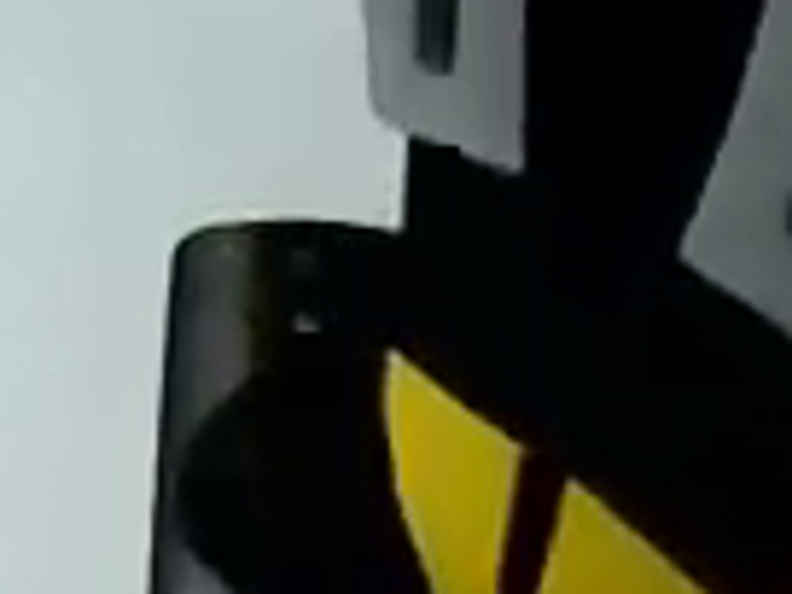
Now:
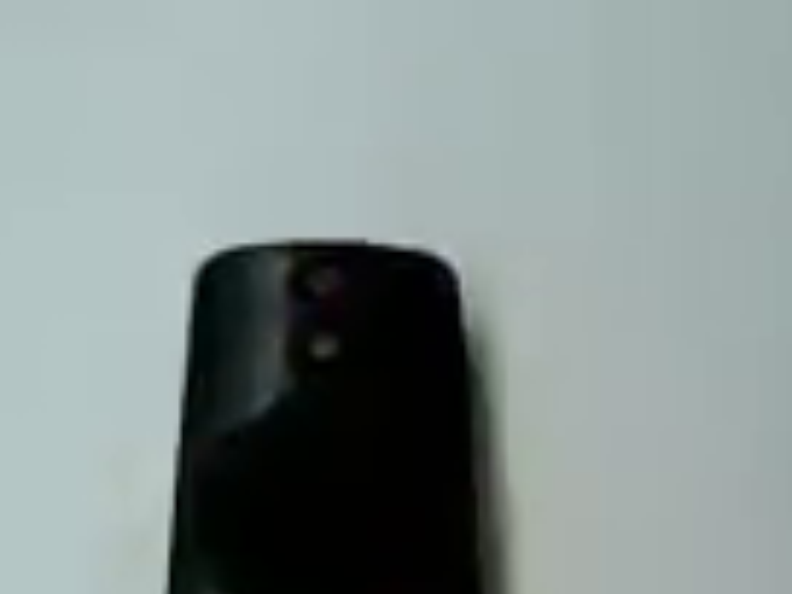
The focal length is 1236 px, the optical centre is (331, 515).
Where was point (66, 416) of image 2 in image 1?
out of view
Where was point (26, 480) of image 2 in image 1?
out of view
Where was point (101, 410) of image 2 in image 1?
out of view
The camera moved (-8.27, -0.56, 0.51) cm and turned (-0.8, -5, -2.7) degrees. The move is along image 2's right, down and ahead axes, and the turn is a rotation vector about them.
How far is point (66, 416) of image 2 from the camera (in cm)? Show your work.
In image 1: out of view, so can't triangulate
Depth ≈ 17.8 cm
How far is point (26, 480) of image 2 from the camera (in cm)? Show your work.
In image 1: out of view, so can't triangulate
Depth ≈ 17.3 cm
